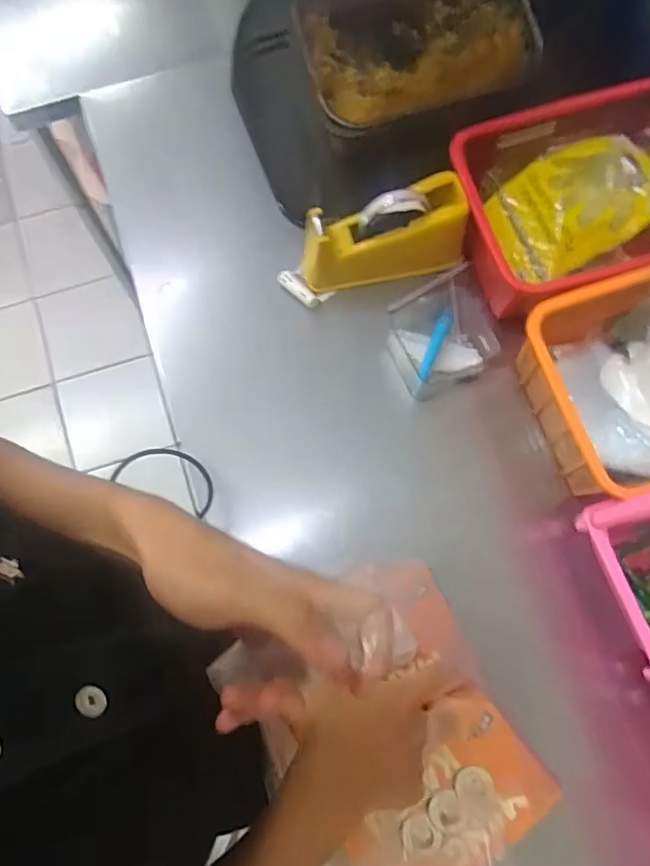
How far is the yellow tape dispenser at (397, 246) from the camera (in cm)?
64.0
